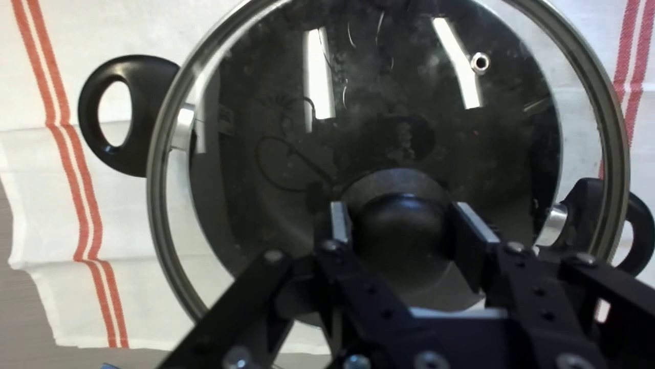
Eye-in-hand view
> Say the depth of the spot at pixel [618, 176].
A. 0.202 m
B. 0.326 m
A.
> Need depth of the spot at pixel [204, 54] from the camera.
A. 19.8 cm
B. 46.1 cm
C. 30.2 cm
A.
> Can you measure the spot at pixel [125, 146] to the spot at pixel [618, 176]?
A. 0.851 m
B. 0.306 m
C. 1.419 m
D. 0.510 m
B.
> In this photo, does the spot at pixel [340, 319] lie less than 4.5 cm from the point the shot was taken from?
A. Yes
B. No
B.
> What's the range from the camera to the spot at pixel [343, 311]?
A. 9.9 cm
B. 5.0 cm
A.
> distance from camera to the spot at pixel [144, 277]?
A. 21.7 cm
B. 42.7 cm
B.
